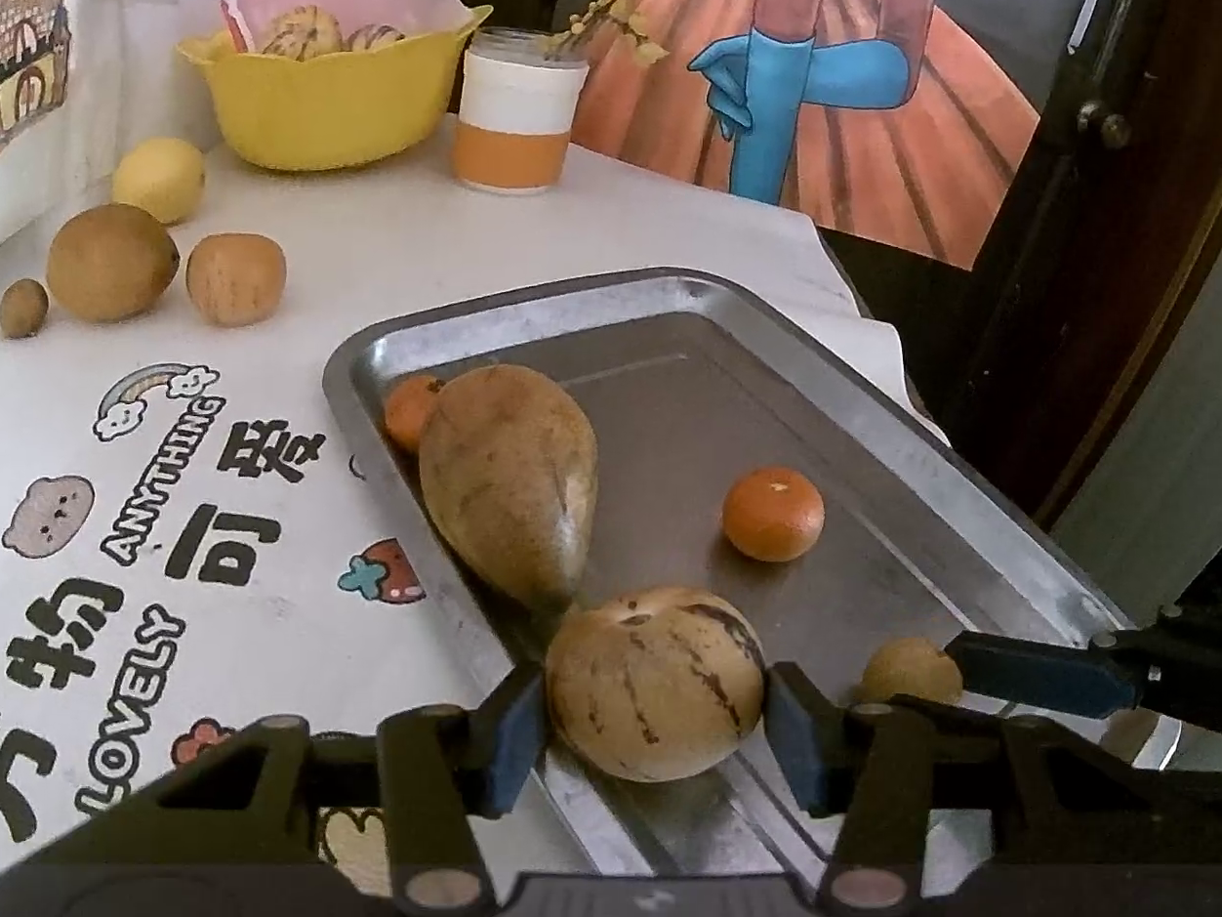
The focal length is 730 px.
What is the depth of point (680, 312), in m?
0.350
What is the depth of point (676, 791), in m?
0.172
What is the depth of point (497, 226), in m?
0.404
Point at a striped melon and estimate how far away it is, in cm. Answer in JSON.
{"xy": [656, 681], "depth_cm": 13.8}
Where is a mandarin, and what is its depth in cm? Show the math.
Pixel: (773, 512)
Opposite edges: (722, 508), (824, 520)
Span in the image = sqrt((824 - 722)^2 + (520 - 508)^2) = 103 px
Actual span: about 3.3 cm
Depth = focal length * actual span / span in the image = 730 * 3.3 / 103 = 23.4 cm
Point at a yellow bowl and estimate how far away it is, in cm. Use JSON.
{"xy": [329, 100], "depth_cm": 35.2}
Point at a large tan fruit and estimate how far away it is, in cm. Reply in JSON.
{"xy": [509, 490], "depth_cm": 18.6}
